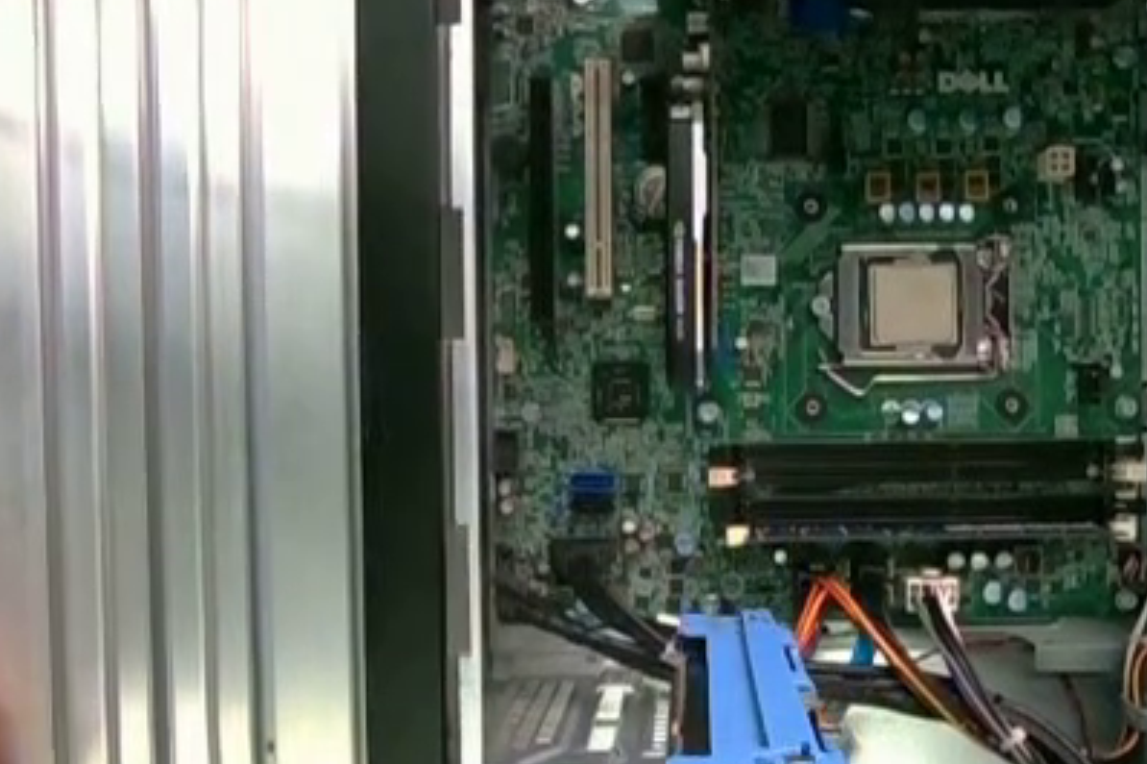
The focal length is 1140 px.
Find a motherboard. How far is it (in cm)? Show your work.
Position in the image: (814, 289)
Endpoints: (804, 580), (823, 33)
Apparent size = √((823 - 804)² + (580 - 33)²) = 547 px
Actual size ≈ 20.4 cm
Depth = focal length × actual size / apparent size = 1140 × 20.4 / 547 = 42.5 cm
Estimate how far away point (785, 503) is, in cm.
41.7
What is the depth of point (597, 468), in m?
0.424
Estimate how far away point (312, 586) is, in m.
0.446
